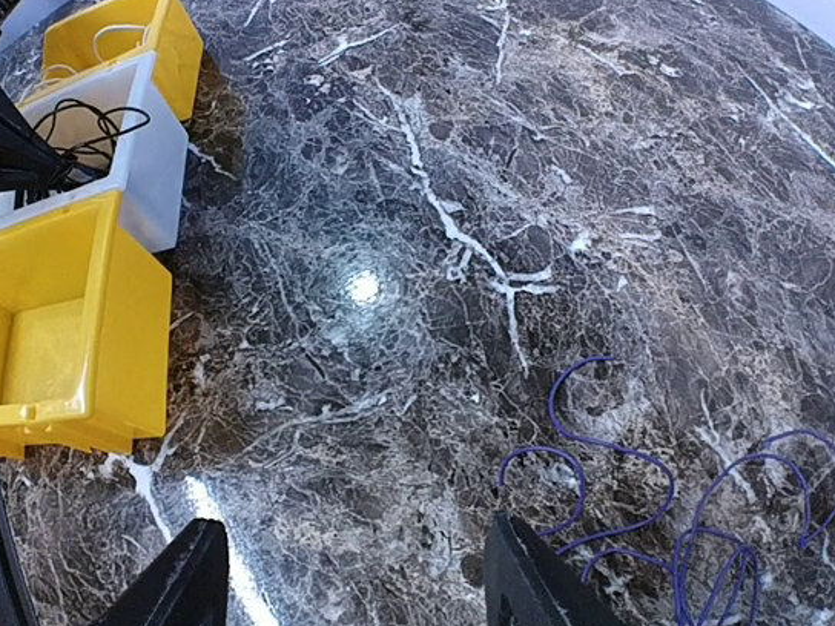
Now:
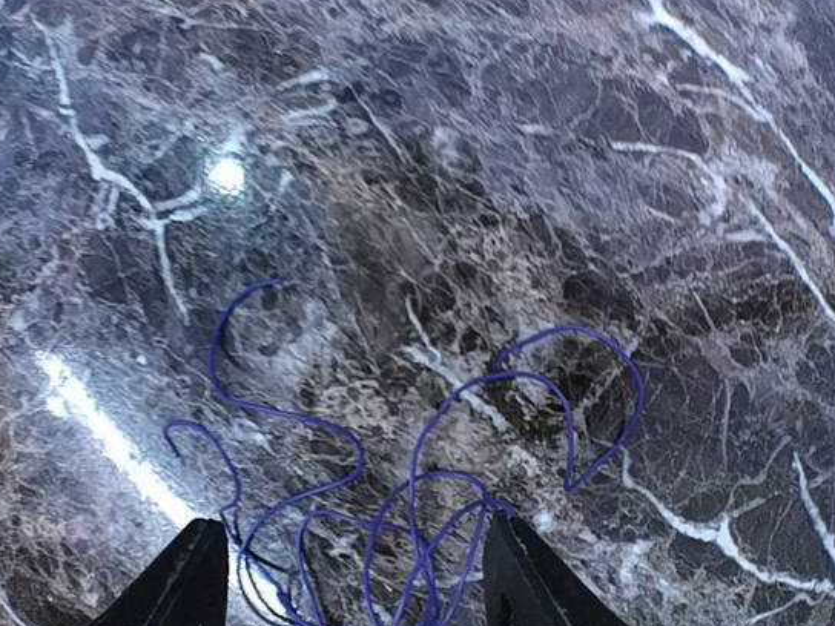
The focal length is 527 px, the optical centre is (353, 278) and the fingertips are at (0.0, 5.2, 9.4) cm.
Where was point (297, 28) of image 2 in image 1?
[630, 168]
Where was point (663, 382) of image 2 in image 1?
out of view
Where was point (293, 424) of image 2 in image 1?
[604, 474]
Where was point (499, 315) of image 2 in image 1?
[760, 415]
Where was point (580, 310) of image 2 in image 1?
[810, 422]
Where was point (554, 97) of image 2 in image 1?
[803, 266]
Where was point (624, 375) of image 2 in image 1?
[831, 475]
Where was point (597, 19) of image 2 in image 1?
[831, 213]
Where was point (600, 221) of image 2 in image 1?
[827, 360]
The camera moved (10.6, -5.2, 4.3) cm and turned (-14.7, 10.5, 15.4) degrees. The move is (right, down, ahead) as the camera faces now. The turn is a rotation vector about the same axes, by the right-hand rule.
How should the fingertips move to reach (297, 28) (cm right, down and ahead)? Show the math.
Same point in image 1: (630, 168)
Lens distortion: too large to triangulate
Depth by eye ~ 22.3 cm
Right of the camera ~ -2.6 cm
Down from the camera ~ -11.5 cm
From the fingertips = (right, down, depth) - fingertips = (-2.6, -11.5, 22.3) - (0.0, 5.2, 9.4) = (-2.6, -16.7, 12.9) cm
Would the fingertips close on that exact spot? no
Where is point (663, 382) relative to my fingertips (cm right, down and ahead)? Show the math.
Same point in image 1: out of view, so can't triangulate
Depth by eye ~ 17.5 cm
Right of the camera ~ 11.9 cm
Down from the camera ~ 4.0 cm
From the fingertips = (right, down, depth) - fingertips = (11.9, 4.0, 17.5) - (0.0, 5.2, 9.4) = (11.9, -1.2, 8.1) cm
Would the fingertips close on that exact spot? no
